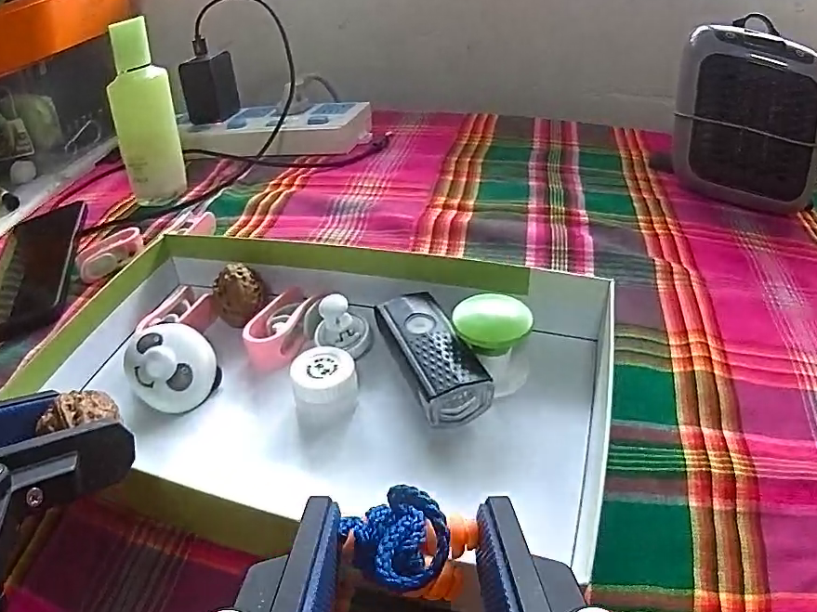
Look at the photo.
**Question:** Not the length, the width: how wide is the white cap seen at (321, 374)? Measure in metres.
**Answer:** The white cap seen at (321, 374): about 0.03 m.

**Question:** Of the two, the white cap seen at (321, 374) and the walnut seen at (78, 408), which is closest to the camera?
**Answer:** I'd say the walnut.

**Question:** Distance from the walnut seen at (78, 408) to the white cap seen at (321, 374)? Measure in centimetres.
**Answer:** They're about 10 cm apart.

